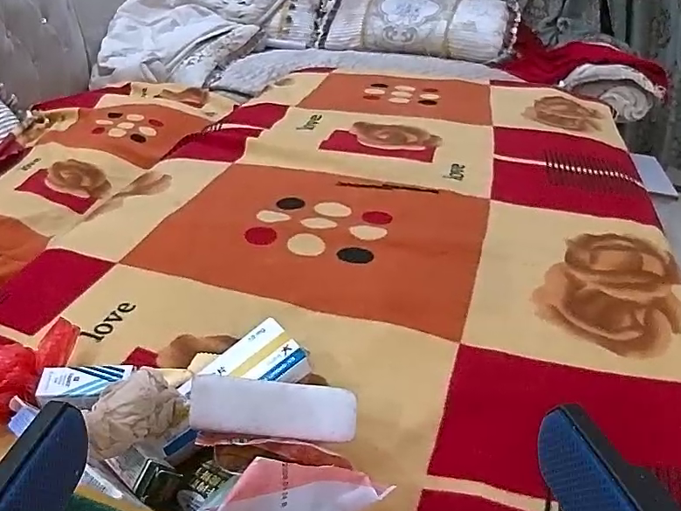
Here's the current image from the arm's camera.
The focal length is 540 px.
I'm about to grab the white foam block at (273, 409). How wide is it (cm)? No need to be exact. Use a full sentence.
The real width of the white foam block at (273, 409) is roughly 3 centimetres.

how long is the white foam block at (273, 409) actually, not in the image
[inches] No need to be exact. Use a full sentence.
The length of the white foam block at (273, 409) is about 3 inches.

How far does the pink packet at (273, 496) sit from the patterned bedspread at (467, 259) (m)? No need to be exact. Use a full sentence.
Between the patterned bedspread at (467, 259) and the pink packet at (273, 496), the distance is 0.33 metres.

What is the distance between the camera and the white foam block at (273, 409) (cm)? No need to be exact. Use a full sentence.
The white foam block at (273, 409) lies at roughly 27 centimetres from the camera.

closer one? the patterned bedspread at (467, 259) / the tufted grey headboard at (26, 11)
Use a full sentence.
Looking at the patterned bedspread at (467, 259) and the tufted grey headboard at (26, 11), the camera sits closer to the patterned bedspread.

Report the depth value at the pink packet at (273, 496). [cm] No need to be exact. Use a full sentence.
In this image, the depth of the pink packet at (273, 496) is roughly 24 centimetres.

